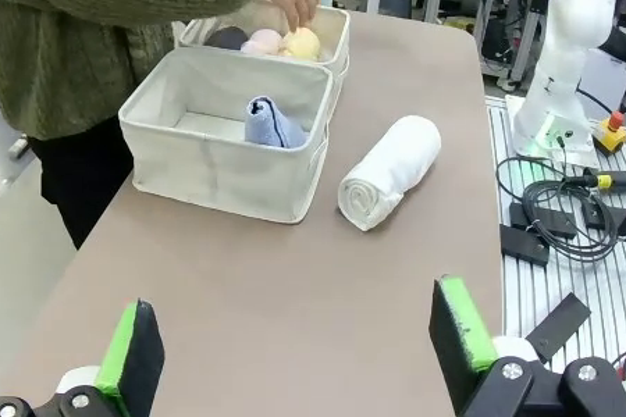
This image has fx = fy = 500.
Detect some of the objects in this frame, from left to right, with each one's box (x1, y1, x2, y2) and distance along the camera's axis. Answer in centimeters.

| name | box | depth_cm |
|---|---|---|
| white fabric storage bin | [120, 49, 332, 224] | 89.1 |
| dark gray rolled sock | [204, 26, 249, 50] | 97.1 |
| rolled blue cloth | [245, 97, 307, 149] | 64.2 |
| rolled white towel | [338, 115, 441, 232] | 71.4 |

